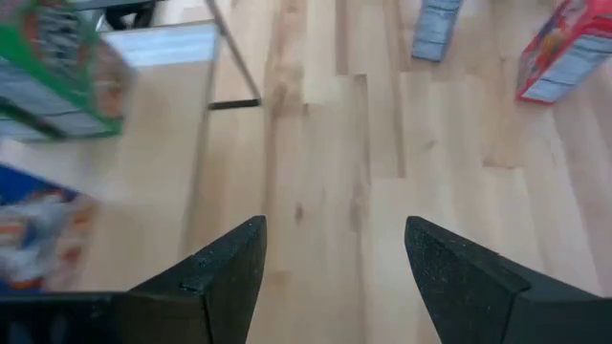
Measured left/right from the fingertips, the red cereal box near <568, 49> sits 24.4 centimetres to the right.
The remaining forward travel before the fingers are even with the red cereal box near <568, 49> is 23.0 centimetres.
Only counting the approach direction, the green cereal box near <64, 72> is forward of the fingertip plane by 13.0 centimetres.
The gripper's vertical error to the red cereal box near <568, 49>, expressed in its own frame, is 6.9 centimetres up.
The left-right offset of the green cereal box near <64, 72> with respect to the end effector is 18.3 centimetres to the left.
